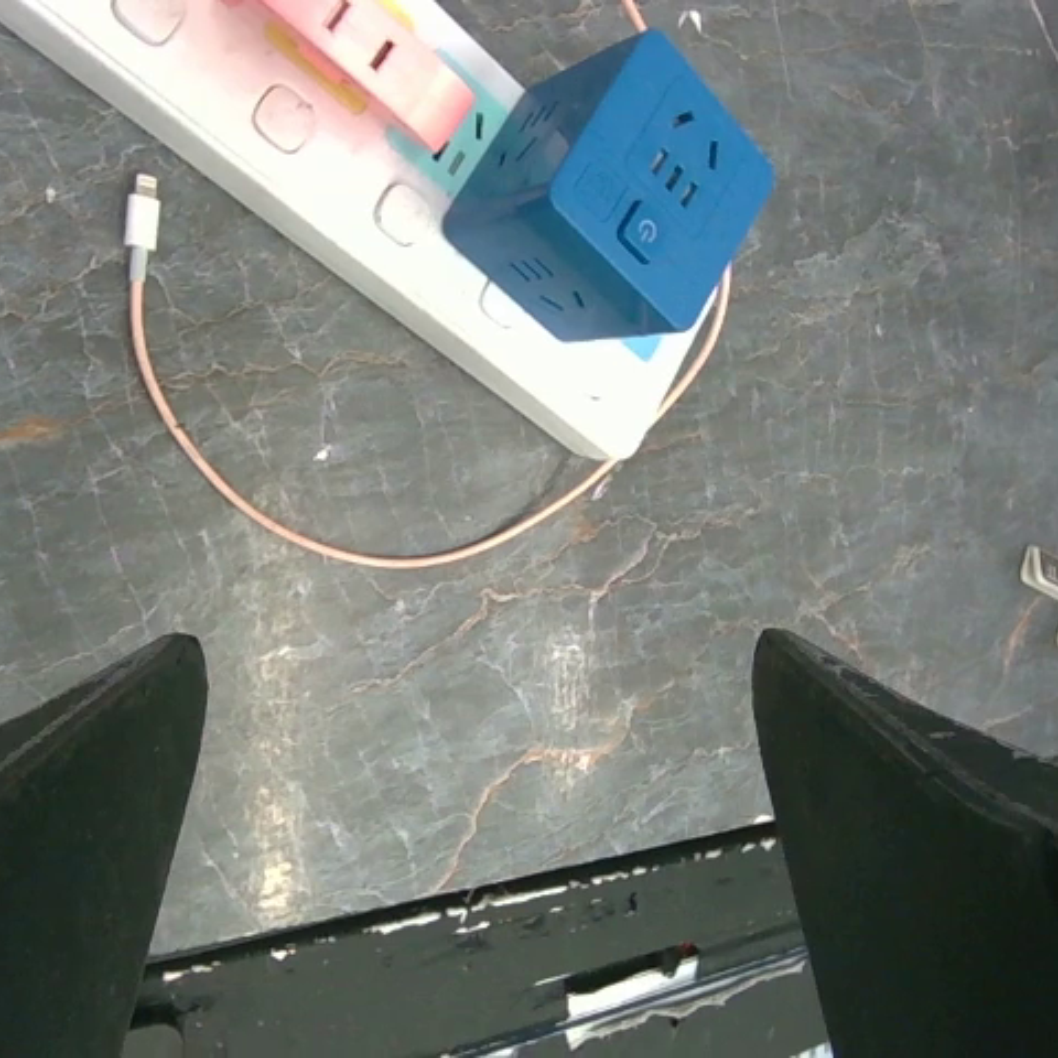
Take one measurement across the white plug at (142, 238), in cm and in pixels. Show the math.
True span ≈ 2.9 cm
Opposite edges: (142, 175), (142, 281)
Apparent span = 281 - 175 = 106 px
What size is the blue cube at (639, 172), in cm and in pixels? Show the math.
True span ≈ 7.8 cm
Opposite edges: (522, 307), (709, 93)
Apparent span = √((709 - 522)² + (307 - 93)²) = 284 px
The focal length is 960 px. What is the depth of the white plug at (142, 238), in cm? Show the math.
Distance = focal length · true span / apparent span = 960 · 2.9 / 106 = 26.3 cm
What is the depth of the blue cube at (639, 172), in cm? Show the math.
Distance = focal length · true span / apparent span = 960 · 7.8 / 284 = 26.4 cm
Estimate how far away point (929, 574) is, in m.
0.468
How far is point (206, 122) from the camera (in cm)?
25.0
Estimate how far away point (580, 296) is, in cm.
27.3
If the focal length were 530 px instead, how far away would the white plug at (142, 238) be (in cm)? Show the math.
Distance = focal length · true span / apparent span = 530 · 2.9 / 106 = 14.5 cm
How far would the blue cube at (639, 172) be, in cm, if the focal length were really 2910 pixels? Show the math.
Distance = focal length · true span / apparent span = 2910 · 7.8 / 284 = 79.9 cm
